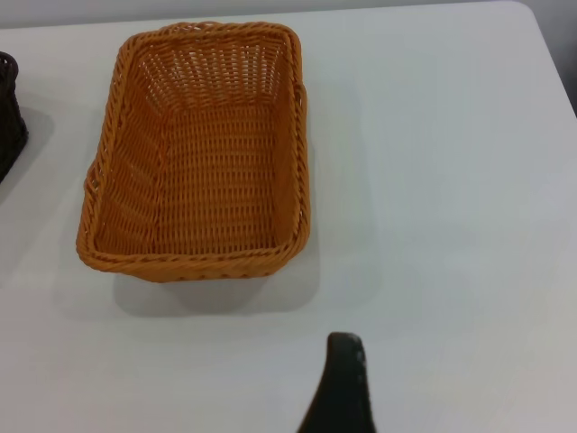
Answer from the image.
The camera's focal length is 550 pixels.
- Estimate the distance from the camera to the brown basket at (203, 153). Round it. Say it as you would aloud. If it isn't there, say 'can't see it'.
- Twenty-four inches
